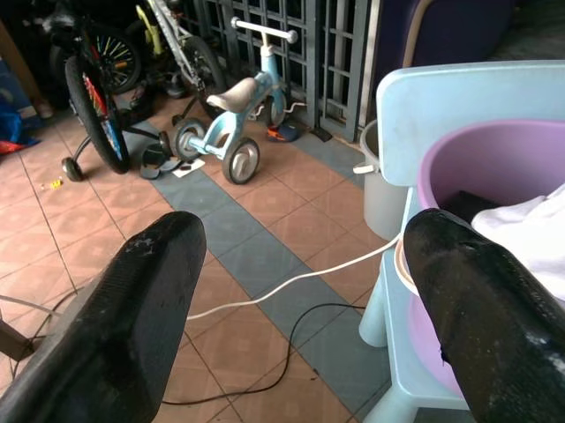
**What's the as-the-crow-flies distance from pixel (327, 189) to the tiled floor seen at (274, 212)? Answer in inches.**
It comes to 8.5 inches.

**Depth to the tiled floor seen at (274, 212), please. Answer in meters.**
Its depth is about 1.217 meters.

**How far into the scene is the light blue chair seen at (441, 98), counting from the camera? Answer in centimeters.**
Depth: 50.5 centimeters.

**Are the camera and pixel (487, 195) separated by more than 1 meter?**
no

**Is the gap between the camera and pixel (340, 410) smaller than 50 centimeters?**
no

